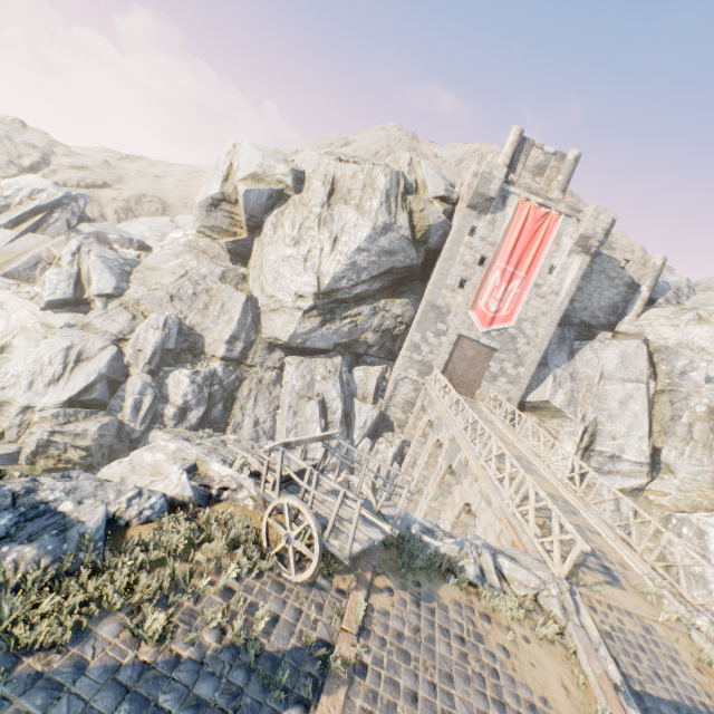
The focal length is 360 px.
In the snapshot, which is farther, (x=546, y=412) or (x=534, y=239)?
(x=546, y=412)

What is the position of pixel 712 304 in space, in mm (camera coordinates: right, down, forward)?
(25925, -3866, 26047)

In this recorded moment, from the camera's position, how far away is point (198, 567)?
5.09m

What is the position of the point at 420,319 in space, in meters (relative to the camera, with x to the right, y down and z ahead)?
(4.42, -2.62, 25.02)

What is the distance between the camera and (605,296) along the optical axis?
27.1m

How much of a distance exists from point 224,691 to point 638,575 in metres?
11.0

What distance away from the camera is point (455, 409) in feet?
66.9

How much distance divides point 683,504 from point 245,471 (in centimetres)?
2611

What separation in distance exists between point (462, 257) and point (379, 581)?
2200 centimetres

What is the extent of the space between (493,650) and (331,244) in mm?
22805

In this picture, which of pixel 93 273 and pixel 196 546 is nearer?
pixel 196 546

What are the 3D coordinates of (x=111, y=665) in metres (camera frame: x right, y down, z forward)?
(-2.53, 3.17, 3.67)

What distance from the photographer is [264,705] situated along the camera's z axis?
12.6 ft

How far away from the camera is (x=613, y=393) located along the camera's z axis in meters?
24.6

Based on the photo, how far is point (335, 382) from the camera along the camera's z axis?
24750mm

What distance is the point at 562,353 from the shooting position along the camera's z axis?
26.7 meters

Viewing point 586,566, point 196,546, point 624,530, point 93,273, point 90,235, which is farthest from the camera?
point 90,235

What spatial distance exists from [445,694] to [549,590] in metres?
3.76

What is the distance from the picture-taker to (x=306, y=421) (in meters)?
23.9

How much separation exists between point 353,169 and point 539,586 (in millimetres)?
26565

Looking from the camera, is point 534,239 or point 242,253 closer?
point 534,239

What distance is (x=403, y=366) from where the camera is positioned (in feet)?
84.2

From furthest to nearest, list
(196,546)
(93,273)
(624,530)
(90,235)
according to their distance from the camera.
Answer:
1. (90,235)
2. (93,273)
3. (624,530)
4. (196,546)
